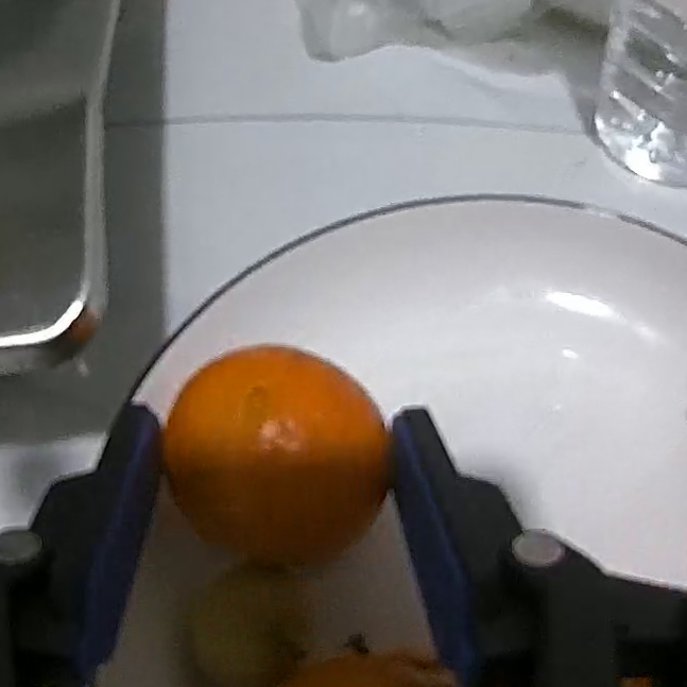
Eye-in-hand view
<question>What depth would a depth sensor at the camera report for the orange near <276, 451> in cm?</question>
<answer>Approximately 10.5 centimeters.</answer>
<question>Is the breadth of the orange near <276, 451> smaller than 6.8 centimeters?</question>
<answer>Yep.</answer>
<question>Using depth, how far is the orange near <276, 451> from the small yellow fruit near <253, 619> in cm?</question>
<answer>Best guess: 3.2 centimeters.</answer>
